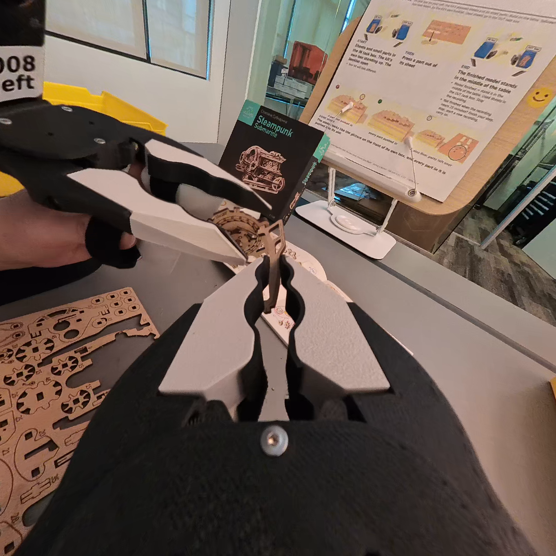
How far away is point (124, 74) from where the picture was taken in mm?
2194

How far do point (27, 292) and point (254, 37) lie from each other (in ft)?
11.479

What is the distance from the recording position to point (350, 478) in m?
0.045

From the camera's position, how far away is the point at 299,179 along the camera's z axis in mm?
417

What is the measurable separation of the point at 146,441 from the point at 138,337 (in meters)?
0.197

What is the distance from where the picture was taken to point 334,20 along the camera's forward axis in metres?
3.890

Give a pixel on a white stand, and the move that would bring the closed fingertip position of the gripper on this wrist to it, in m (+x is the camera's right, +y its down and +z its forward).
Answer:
(353, 231), offset (0.174, -0.093, 0.378)

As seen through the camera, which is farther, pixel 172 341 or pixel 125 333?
pixel 125 333

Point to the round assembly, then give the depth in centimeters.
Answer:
(237, 228), 17.0 centimeters

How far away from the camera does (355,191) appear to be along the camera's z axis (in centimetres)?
324.3

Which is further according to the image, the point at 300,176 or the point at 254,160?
the point at 254,160

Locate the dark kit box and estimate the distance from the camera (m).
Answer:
(270, 159), 0.439 m

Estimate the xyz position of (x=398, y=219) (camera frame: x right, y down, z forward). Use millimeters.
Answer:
(1323, -646, 2571)

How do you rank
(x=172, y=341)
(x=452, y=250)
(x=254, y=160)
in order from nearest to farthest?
(x=172, y=341), (x=254, y=160), (x=452, y=250)

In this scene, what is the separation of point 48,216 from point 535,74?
0.566 m

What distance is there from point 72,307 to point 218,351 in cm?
23.1

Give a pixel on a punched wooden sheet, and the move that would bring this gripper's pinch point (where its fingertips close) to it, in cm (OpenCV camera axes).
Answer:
(60, 361), offset (-17.3, 8.0, 3.4)

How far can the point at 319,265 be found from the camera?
0.373 metres

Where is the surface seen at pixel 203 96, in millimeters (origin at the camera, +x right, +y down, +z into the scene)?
(-917, -2235, 2878)

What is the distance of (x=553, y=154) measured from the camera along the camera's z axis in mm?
4389

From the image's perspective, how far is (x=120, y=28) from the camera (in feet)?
6.760
